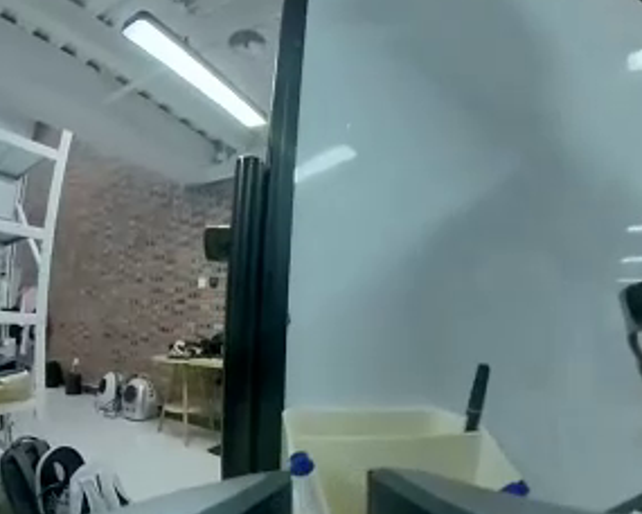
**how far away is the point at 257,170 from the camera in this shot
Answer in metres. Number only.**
0.22

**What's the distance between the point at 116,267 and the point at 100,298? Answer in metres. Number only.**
0.43

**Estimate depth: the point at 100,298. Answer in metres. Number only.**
3.59

